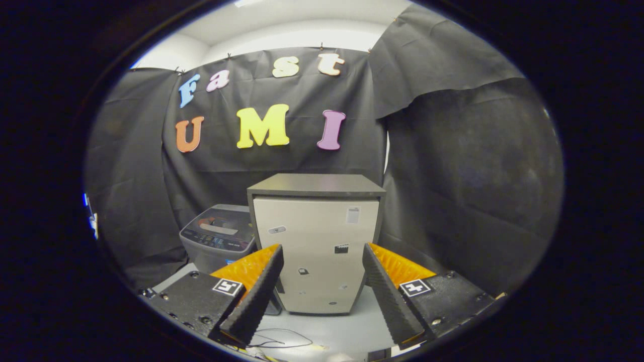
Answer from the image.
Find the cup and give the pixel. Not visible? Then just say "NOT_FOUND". NOT_FOUND
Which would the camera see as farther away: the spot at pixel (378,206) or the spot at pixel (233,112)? the spot at pixel (233,112)
